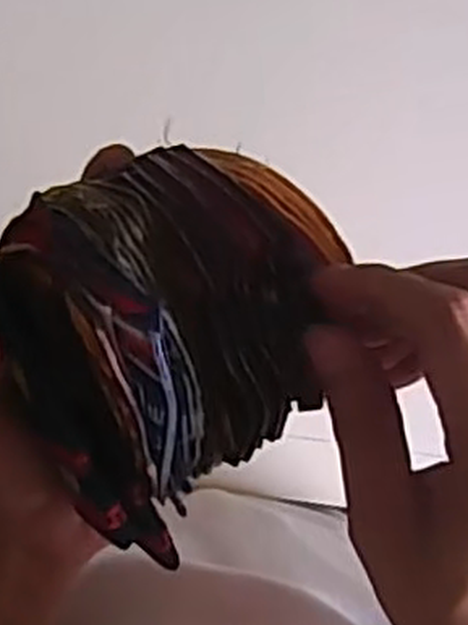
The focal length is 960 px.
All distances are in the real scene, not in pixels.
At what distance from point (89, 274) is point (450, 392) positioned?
0.347 ft

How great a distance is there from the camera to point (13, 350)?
0.306 meters

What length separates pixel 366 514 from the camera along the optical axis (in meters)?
0.292

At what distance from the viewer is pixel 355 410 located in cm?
29.4

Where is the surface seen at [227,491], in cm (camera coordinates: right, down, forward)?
(-0.4, 9.7, 54.6)

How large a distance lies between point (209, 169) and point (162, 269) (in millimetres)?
34

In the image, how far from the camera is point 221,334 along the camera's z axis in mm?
293

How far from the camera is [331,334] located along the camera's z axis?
0.958 feet

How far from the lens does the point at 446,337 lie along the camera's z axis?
10.41 inches

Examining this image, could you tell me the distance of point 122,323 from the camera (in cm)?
27.6

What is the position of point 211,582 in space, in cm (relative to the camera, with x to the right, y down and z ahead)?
(-1.0, 11.4, 43.0)

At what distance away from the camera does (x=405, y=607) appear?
0.289m

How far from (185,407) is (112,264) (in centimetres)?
4.7

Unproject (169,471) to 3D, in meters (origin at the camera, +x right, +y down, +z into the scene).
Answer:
(-0.020, 0.047, 0.295)

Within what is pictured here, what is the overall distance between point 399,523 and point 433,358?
2.00 inches

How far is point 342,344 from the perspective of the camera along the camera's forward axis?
0.292m
